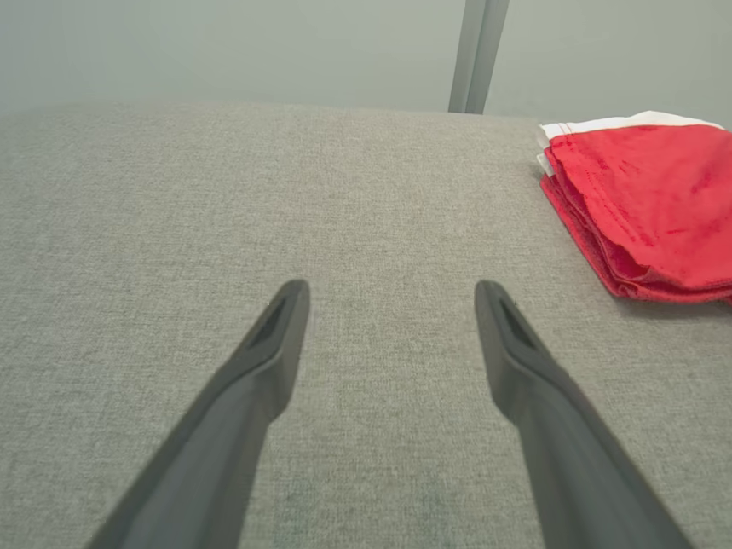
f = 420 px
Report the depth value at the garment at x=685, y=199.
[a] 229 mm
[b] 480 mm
a
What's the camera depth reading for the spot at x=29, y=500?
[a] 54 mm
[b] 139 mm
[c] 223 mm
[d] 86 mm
b
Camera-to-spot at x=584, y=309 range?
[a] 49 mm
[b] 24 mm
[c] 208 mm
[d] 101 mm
c
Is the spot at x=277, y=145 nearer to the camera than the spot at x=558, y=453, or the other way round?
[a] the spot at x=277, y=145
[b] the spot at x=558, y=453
b
